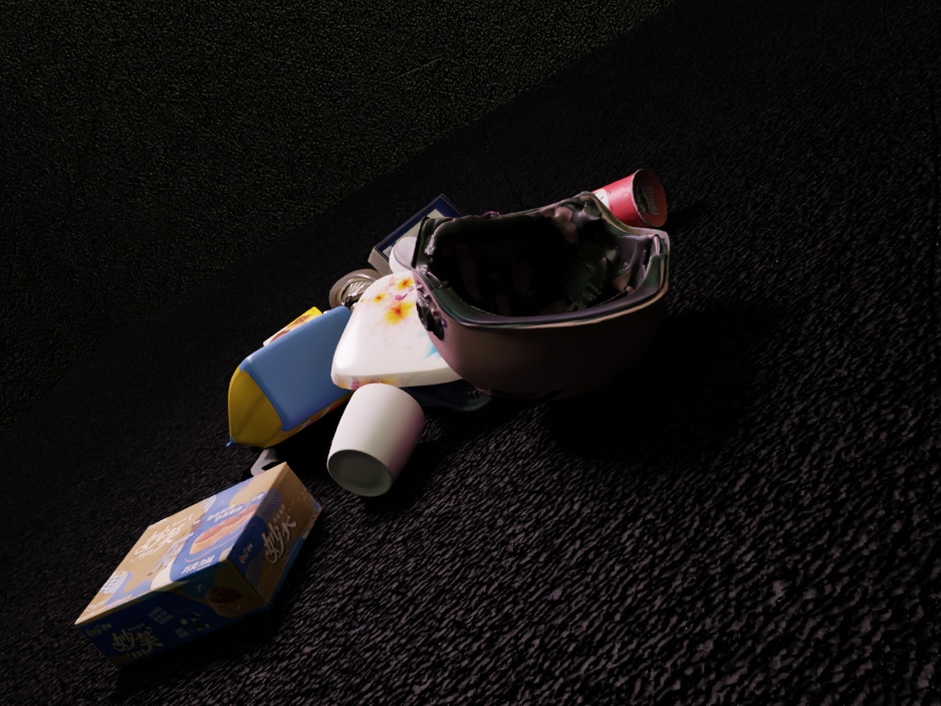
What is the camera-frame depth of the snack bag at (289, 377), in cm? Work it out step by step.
Opposite edges: (348, 308), (229, 445)
Real span parallel to the image plane ≈ 22.7 cm
Span in the image = √((348 - 229)² + (445 - 308)²) = 181 px
Focal length ≈ 920 px
Depth = focal length · real span / span in the image = 920 · 22.7 / 181 = 115.4 cm
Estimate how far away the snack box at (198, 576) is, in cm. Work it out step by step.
Opposite edges: (75, 626), (320, 510)
Real span parallel to the image plane ≈ 27.1 cm
Span in the image = √((320 - 75)² + (626 - 510)²) = 271 px
Depth = focal length · real span / span in the image = 920 · 27.1 / 271 = 92.0 cm
